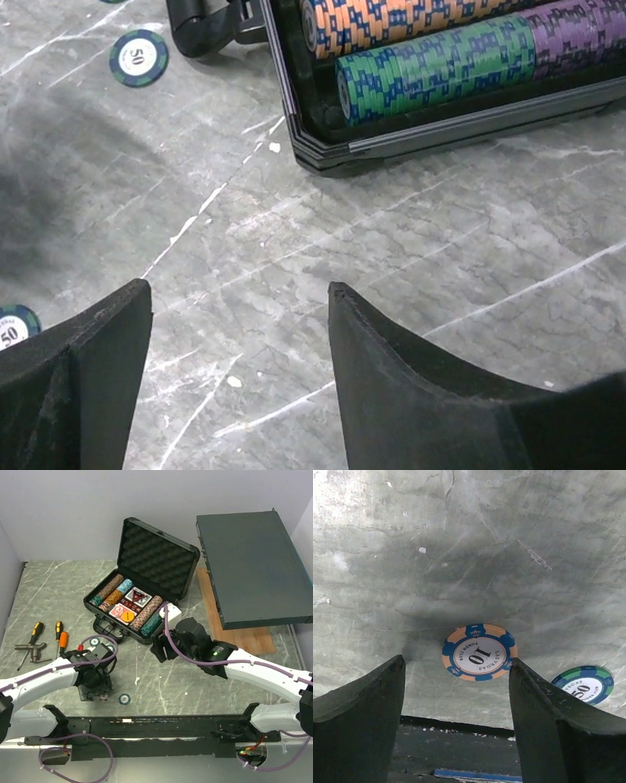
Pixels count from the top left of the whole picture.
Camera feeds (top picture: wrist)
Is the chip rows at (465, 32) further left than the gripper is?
No.

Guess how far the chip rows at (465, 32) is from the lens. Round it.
Looks like 10 in.

